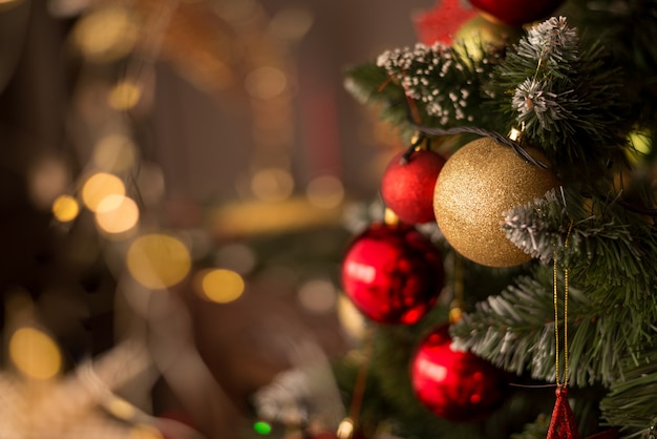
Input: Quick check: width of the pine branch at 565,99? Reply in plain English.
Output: The pine branch at 565,99 is roughly 7.0 centimetres across.
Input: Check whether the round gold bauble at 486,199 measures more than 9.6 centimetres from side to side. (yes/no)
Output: no
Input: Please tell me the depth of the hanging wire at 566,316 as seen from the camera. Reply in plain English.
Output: The hanging wire at 566,316 has a depth from the camera of 59.6 centimetres.
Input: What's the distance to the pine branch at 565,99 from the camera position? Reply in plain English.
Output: From the viewpoint of this photo, the pine branch at 565,99 is 57.1 centimetres away.
